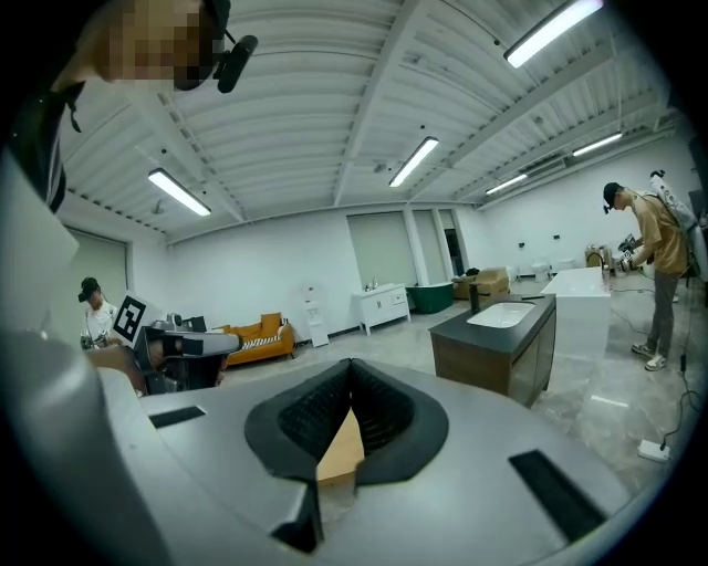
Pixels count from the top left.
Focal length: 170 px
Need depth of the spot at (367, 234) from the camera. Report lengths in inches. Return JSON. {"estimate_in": 148.5}
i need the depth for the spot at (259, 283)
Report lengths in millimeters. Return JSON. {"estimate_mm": 3013}
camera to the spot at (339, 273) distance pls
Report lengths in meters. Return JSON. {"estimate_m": 3.431}
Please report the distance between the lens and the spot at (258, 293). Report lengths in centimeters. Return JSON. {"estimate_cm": 299.7}
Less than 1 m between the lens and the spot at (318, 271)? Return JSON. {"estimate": false}
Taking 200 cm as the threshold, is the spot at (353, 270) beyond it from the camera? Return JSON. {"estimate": true}
